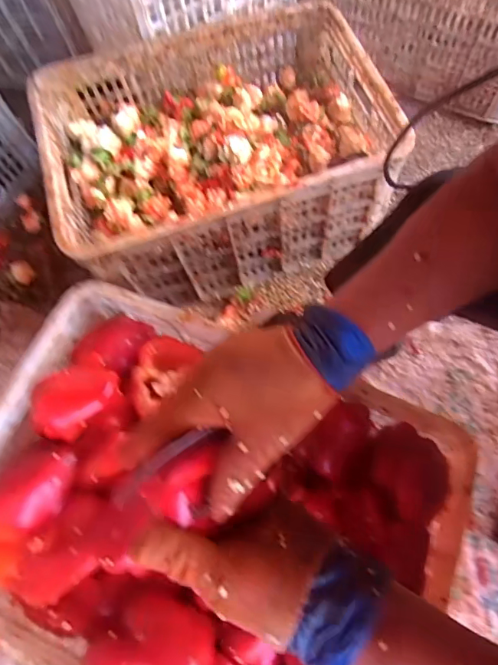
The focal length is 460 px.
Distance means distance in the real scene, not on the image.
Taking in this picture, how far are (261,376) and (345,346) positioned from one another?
2.43 inches

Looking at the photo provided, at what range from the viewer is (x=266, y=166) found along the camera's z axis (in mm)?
709

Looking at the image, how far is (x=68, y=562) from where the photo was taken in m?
0.51

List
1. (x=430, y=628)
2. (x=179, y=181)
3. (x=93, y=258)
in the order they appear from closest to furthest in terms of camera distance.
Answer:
1. (x=430, y=628)
2. (x=93, y=258)
3. (x=179, y=181)

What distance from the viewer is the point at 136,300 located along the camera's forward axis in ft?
1.92

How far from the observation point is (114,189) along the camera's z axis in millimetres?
753

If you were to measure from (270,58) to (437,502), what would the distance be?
0.80 m

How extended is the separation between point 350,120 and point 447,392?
1.661 ft

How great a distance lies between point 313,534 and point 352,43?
71.1 centimetres

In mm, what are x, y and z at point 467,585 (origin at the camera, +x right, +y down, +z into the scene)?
(332, 374, 724)

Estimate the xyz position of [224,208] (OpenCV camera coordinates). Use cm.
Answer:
(-3.1, -17.1, 61.5)

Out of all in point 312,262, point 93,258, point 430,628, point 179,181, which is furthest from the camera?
point 312,262

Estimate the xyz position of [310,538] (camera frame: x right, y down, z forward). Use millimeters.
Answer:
(43, 133, 325)

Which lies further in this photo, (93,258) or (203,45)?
(203,45)

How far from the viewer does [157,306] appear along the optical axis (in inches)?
22.63

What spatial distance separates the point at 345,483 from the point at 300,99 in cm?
60.9

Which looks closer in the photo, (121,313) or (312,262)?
(121,313)

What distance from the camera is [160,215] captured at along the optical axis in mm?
698

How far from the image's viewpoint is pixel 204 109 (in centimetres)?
75.2

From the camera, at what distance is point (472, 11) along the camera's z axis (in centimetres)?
74.3

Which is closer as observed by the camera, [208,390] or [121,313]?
[208,390]

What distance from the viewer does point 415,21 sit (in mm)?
820

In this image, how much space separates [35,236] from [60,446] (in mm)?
539
